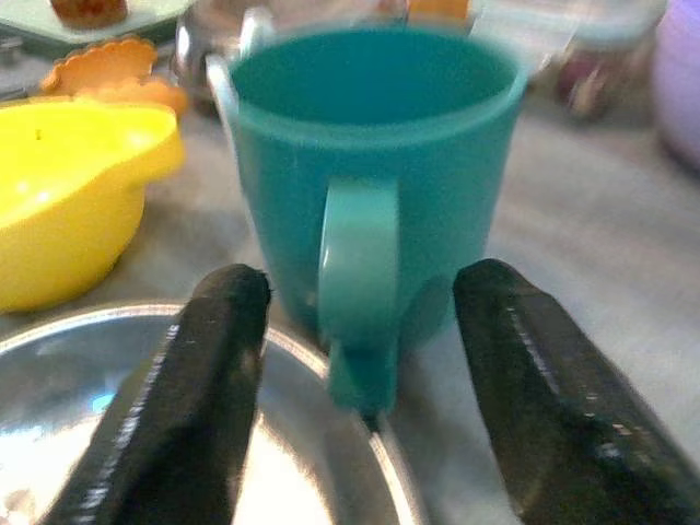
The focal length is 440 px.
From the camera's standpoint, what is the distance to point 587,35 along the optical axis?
0.771 feet

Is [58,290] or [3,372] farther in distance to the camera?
[58,290]

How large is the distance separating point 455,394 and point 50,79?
36.5 centimetres

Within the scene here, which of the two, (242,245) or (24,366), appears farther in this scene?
(242,245)

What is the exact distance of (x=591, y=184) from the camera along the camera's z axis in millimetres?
230

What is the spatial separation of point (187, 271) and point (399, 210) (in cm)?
12.4

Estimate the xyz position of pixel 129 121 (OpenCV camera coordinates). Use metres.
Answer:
(-0.101, -0.060, 0.203)

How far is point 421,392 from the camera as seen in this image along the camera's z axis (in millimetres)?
144

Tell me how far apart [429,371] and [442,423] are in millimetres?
19

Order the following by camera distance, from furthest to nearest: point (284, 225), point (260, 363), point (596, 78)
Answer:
point (596, 78), point (284, 225), point (260, 363)

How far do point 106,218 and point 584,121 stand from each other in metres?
0.271

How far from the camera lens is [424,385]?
0.146m

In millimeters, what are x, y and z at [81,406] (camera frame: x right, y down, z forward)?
(-85, 48, 138)

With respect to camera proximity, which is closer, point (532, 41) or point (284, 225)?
point (284, 225)

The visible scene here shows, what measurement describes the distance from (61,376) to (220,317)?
9.9 centimetres

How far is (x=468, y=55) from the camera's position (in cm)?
14.0

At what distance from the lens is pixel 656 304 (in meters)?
0.168

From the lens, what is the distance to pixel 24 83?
1.276ft

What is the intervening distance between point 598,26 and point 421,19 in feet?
0.413

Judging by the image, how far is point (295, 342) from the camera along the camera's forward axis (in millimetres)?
129

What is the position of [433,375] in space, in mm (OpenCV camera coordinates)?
(28, 41, 149)

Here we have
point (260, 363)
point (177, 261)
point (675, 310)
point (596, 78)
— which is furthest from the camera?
point (596, 78)

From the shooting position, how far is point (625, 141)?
10.16 inches
